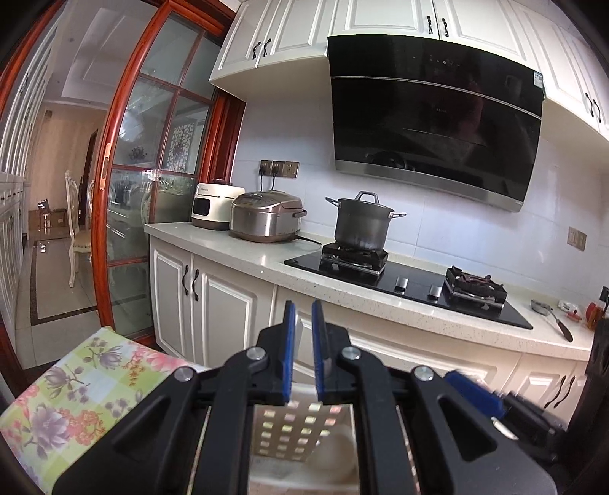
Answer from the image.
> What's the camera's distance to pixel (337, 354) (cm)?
About 8.2 centimetres
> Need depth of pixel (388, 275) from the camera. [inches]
About 29.7 inches
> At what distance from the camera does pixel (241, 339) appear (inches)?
About 30.1 inches
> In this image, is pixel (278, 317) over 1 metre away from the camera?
No
